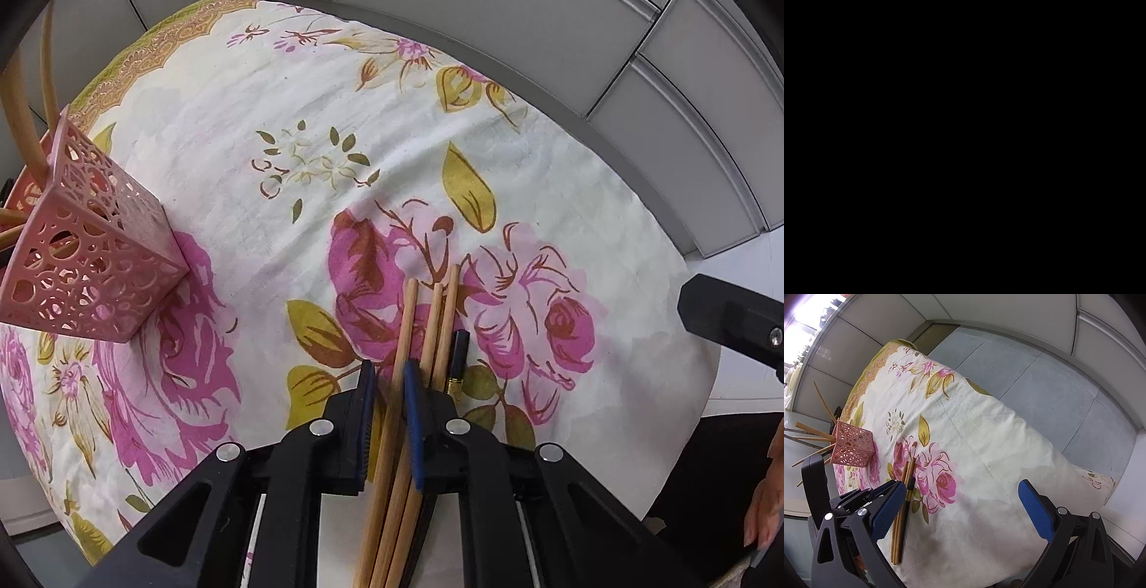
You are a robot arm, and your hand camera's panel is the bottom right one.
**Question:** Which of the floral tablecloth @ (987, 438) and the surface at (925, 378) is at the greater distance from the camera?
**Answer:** The farther one is the surface at (925, 378).

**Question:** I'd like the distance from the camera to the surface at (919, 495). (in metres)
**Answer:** Approximately 0.190 meters.

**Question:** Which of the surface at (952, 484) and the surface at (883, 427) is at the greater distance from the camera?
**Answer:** The surface at (883, 427), by depth.

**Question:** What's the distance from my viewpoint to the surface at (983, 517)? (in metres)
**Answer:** 0.142 meters, roughly.

